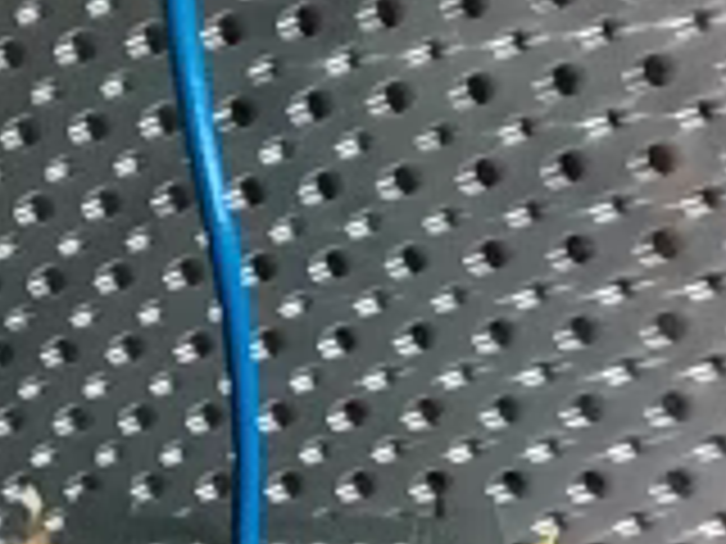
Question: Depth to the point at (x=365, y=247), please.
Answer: 345 millimetres

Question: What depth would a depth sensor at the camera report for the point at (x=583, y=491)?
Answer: 348 millimetres

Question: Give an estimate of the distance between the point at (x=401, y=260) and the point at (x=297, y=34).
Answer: 61 millimetres

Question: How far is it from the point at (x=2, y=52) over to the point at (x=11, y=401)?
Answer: 95 millimetres

